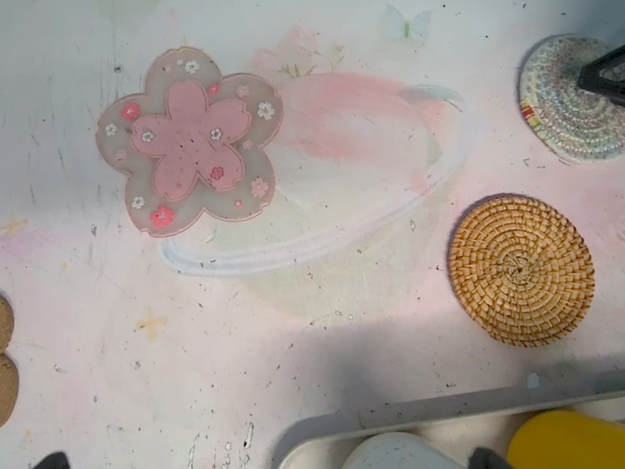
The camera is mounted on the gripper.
Would you mind estimating how wide the pink flower coaster seen at (183, 134) is? In centimeters, please. Roughly is fine.
Somewhere near 15 centimetres.
Based on this photo, what's the distance between the rattan coaster seen at (521, 271) and the pink flower coaster seen at (183, 134)? In centimeters, please. Roughly is fine.
I'd say 28 centimetres.
Guess how far the rattan coaster seen at (521, 271) is from the lens. In centimeters, please. Roughly is fine.
About 31 centimetres from the camera.
